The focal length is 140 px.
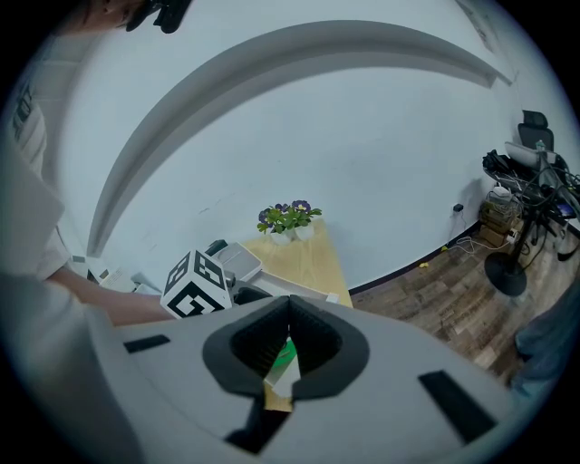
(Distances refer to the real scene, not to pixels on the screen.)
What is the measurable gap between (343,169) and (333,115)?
240mm

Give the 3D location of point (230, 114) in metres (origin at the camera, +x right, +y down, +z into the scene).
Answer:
(-0.254, -0.491, 0.449)

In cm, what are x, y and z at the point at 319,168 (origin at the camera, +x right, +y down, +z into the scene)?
(12.5, -27.2, 56.1)

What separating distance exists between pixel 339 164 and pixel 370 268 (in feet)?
2.302

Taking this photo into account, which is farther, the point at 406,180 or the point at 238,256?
the point at 406,180

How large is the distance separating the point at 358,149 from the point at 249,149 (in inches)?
18.72

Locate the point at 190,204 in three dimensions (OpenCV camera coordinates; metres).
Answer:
(-0.536, -0.140, 0.633)

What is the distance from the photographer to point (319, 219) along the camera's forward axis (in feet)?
1.954

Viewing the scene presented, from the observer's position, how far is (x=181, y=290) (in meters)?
0.119

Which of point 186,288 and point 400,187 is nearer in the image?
point 186,288

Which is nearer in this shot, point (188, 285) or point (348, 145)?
point (188, 285)

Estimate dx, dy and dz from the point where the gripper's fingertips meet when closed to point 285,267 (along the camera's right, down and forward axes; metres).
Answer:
(-0.008, 0.065, 0.314)

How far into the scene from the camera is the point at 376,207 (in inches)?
25.30

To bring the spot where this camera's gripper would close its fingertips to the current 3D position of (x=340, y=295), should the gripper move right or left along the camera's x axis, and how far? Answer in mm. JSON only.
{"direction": "right", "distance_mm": 114}

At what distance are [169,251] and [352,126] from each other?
4.281 feet

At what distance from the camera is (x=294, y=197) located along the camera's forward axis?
0.620 meters

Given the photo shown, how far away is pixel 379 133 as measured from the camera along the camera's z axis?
0.479 meters

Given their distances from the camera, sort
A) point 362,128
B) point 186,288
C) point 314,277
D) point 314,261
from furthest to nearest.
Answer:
point 362,128, point 314,261, point 314,277, point 186,288

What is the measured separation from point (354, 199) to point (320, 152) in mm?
277

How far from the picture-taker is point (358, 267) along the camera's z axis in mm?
828

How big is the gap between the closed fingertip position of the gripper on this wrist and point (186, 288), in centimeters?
10.7

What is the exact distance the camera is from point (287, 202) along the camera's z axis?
2.075ft

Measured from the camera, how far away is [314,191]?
60.9cm

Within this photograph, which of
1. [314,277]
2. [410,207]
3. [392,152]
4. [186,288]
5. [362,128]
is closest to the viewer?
[186,288]

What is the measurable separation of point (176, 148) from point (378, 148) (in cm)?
96.6

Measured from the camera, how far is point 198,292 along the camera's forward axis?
0.125 metres

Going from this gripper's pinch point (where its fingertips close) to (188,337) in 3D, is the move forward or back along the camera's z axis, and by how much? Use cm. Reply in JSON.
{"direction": "back", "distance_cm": 6.6}
